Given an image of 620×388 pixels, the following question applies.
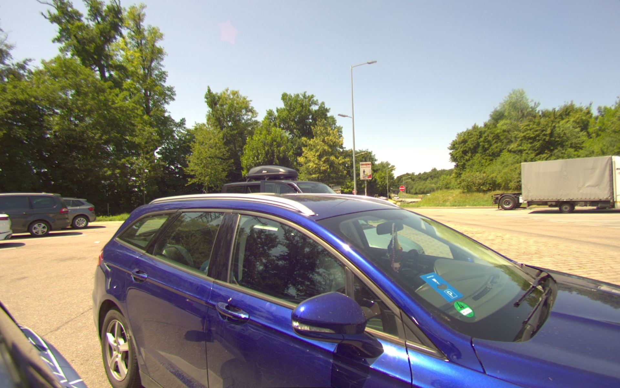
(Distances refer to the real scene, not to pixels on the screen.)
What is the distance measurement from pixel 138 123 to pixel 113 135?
16.8 feet

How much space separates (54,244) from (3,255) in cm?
217

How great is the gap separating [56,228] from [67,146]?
55.5ft

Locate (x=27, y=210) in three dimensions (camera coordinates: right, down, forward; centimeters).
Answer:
(-1071, 64, 1244)

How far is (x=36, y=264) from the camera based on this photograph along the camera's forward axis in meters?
7.51

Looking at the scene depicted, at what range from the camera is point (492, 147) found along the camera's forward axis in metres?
43.8

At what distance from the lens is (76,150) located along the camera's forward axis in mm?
25529

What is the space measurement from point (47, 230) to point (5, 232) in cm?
295

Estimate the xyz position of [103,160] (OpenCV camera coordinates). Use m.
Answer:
(-16.30, -2.55, 26.06)

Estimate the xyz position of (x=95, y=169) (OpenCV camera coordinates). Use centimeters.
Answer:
(-1594, -175, 2450)

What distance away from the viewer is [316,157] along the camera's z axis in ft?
79.2

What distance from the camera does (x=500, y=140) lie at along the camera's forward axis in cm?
4835

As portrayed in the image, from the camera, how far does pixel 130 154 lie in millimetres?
27235

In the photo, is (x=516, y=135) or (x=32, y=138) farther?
(x=516, y=135)

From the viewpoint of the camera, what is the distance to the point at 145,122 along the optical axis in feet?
104

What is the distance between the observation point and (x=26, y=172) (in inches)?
851

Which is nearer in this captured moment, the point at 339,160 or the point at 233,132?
the point at 339,160

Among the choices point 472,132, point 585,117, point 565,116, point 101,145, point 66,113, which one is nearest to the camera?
point 66,113

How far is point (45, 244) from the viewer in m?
10.6

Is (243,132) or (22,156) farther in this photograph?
(243,132)

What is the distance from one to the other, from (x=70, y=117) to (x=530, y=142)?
46.2 m

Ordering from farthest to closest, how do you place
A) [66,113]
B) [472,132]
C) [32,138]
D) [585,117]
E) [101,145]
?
[472,132], [585,117], [101,145], [66,113], [32,138]

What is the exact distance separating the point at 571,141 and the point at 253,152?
33.3 meters
